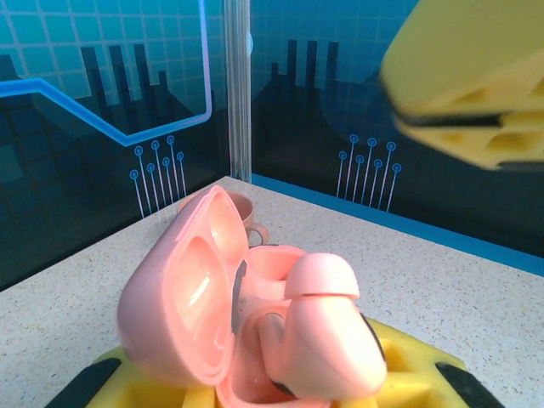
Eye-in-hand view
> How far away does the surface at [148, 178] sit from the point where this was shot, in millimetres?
618
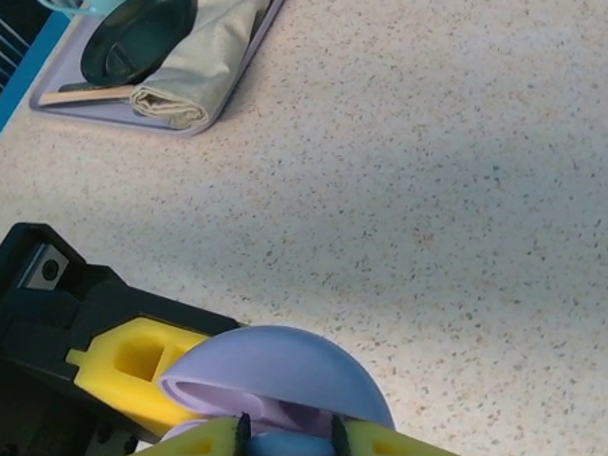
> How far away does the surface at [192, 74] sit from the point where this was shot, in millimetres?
478
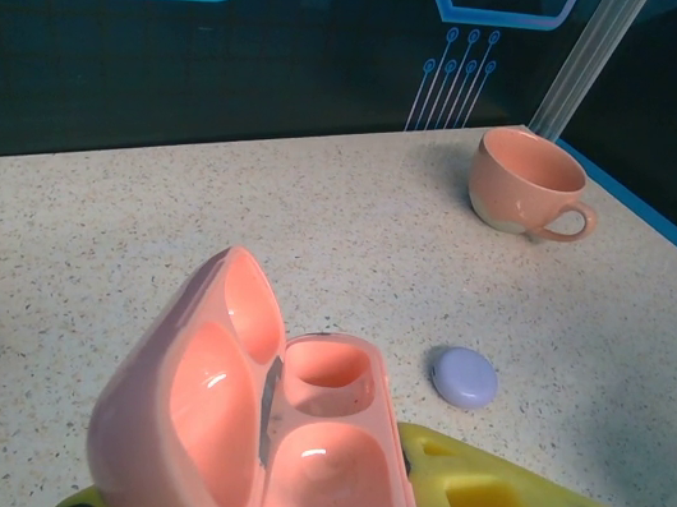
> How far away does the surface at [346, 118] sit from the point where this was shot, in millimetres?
620
